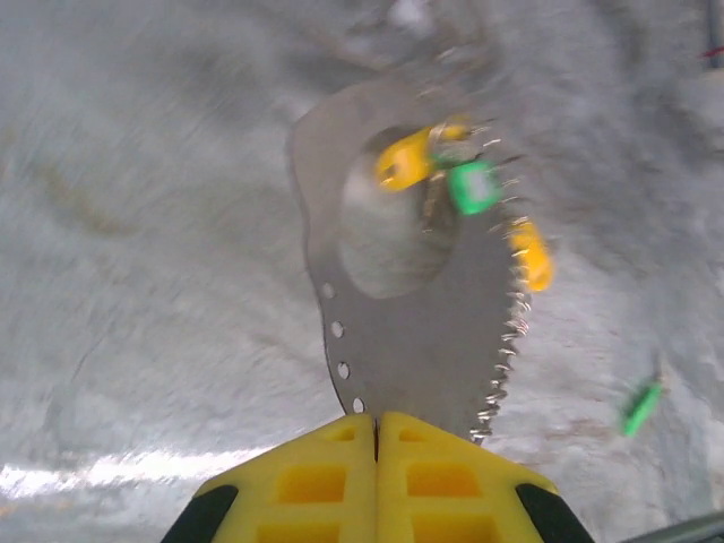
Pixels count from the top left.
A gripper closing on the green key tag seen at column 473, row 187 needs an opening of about 2.0 centimetres.
